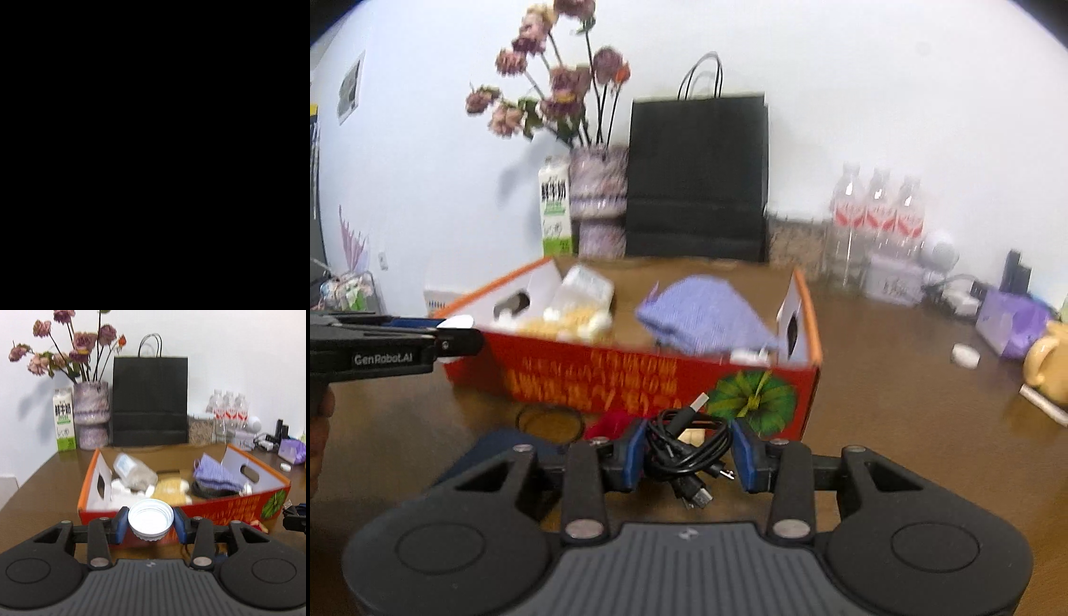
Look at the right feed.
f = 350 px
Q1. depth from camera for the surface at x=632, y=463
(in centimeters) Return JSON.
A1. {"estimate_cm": 9.6}

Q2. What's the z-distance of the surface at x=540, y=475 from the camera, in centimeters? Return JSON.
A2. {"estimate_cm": 8.4}

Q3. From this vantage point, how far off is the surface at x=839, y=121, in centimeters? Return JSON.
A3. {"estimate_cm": 55.1}

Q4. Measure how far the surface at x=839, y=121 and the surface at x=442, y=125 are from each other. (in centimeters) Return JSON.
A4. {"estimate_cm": 118.0}

